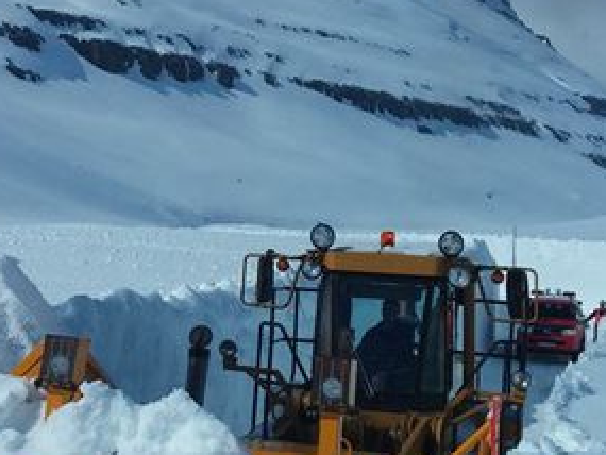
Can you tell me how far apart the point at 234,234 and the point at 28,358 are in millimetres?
36005

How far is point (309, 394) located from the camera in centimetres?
863

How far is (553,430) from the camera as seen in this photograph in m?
8.78

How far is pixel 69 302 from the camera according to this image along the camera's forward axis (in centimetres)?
1271

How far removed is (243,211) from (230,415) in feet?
213

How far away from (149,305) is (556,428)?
673 centimetres

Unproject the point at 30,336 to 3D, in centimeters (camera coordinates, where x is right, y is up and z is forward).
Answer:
(-226, -91, 1043)

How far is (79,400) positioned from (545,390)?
10.2m

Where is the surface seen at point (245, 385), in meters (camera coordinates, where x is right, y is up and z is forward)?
(-0.65, -1.78, 14.26)

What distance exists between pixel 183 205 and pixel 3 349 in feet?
211

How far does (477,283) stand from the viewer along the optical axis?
8860 millimetres

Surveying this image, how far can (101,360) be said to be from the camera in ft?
43.7

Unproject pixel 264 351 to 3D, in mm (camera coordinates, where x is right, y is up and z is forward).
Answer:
(-486, -1568, 16006)

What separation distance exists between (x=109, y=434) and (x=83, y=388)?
0.42 m

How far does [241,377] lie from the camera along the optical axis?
14.5 metres

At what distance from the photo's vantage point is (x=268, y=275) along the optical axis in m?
8.27

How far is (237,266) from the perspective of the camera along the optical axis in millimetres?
28759

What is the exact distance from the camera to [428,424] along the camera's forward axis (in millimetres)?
8133
